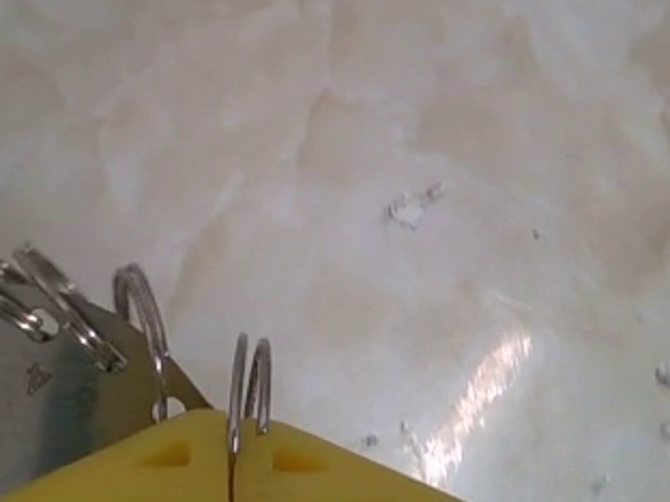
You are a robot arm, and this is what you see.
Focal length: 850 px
depth from camera for the surface at (402, 204)
In millimeters, please. 182 mm
Can you estimate how far the surface at (31, 153) is from the surface at (402, 204) (millimeters)? 77 mm
Guess how far the surface at (224, 209) is from the lens. In millimeters, please. 166 mm
Would you say the surface at (207, 475) is behind the surface at (228, 52), depth-wise, from the camera's view? True or false? false
Is it more than 130 mm from the camera to the surface at (172, 110)? True or false? true
